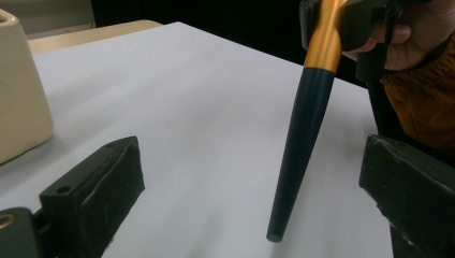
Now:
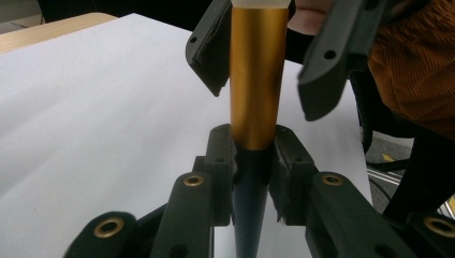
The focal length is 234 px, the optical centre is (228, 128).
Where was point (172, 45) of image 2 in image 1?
[210, 49]
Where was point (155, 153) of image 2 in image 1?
[196, 129]
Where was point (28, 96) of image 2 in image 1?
[97, 77]
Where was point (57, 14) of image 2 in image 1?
[106, 21]
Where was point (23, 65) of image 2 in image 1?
[92, 54]
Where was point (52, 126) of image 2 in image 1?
[115, 100]
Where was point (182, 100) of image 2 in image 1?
[219, 92]
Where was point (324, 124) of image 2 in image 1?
[345, 124]
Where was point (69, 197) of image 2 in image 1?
hidden
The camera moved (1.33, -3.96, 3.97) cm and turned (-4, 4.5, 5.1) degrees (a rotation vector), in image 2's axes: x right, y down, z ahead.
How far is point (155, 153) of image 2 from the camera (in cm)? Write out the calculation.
Same point in image 1: (196, 129)
Lens distortion: small
Corrected for the turn = (196, 129) rotated by (4, -4.5, -5.1) degrees = (176, 116)
Shift in y = 116 − 153 = -37 px
Pixels from centre = 116 − 128 = -12 px
Depth = (focal length × move down − pixels from centre × move ahead) / shift = (234 × (-3.96) − (-12) × 3.97) / (-37) = (-926.64 − (-47.64)) / (-37) = -879 / (-37) = 23.8 cm
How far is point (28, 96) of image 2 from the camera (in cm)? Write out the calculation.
Same point in image 1: (97, 77)
Lens distortion: small
Corrected for the turn = (97, 77) rotated by (4, -4.5, -5.1) degrees = (64, 70)
Shift in x = 64 − 28 = 36 px
Pixels from centre = 64 − 228 = -164 px
Depth = (focal length × move right − pixels from centre × move ahead) / shift = (234 × 1.33 − (-164) × 3.97) / 36 = (311.22 − (-651.08)) / 36 = 962.3 / 36 = 26.7 cm
